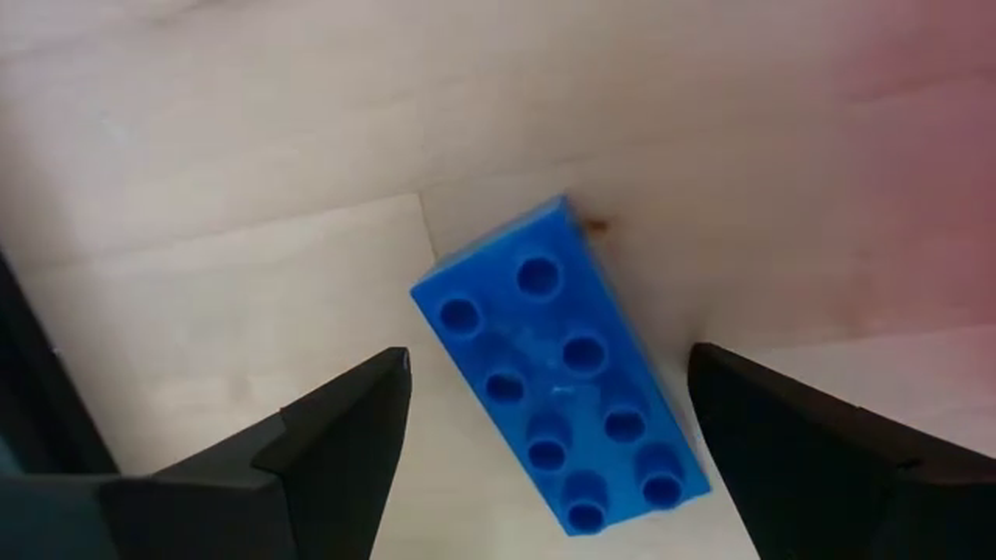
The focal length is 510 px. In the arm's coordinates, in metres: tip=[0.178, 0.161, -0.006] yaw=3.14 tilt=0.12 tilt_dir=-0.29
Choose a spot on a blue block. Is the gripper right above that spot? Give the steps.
Blue block: at (561, 391)
Spot straight below the gripper: (548, 372)
Error right in the picture ~ 0.003 m
Error up in the picture ~ 0.003 m
Picture right, in the arm's axes = (cos(yaw), sin(yaw)) = (cos(3.14), sin(3.14)) = (-1.000, 0.002)
Picture up, in the arm's axes = (-sin(yaw), cos(yaw)) = (-0.002, -1.000)
Move = error right * picture right + error up * picture up = 0.003 * (-1.000, 0.002) + 0.003 * (-0.002, -1.000) = (-0.003, -0.003) m
Goal = tip + move = (0.178, 0.161) + (-0.003, -0.003) = (0.175, 0.158) m
Length of the move = sqrt((-0.003)**2 + (-0.003)**2) = 0.004 m
Lined up (within 0.02 m)? 0.004 < 0.02, so yes
